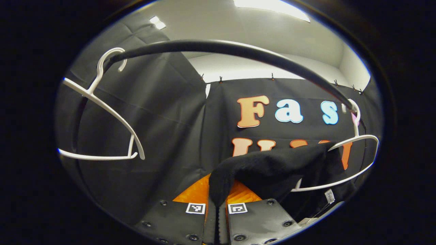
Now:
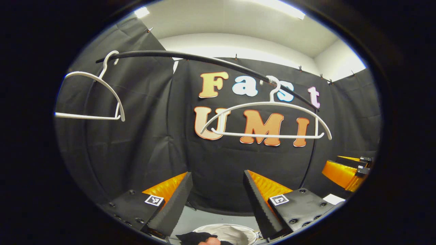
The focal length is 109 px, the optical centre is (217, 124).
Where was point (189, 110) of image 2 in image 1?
[226, 141]
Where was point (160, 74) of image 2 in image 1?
[191, 99]
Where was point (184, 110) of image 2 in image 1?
[219, 141]
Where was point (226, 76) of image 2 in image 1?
[266, 100]
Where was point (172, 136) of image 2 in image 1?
[204, 168]
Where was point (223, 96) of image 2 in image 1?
[266, 125]
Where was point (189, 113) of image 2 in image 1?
[225, 145]
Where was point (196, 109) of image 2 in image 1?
[234, 140]
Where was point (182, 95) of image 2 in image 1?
[218, 123]
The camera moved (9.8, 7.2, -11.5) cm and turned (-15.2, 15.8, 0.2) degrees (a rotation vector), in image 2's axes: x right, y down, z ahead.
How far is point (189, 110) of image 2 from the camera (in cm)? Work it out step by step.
Same point in image 1: (226, 141)
Lens distortion: small
Without the rotation = (226, 141) rotated by (15.2, -15.8, -0.2) degrees = (196, 112)
Disparity in x = 196 - 189 = 7 px, too small to triangulate
Depth by eye ~ 104.3 cm
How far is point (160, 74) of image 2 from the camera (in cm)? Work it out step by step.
Same point in image 1: (191, 99)
Lens distortion: too large to triangulate
Depth by eye ~ 85.2 cm
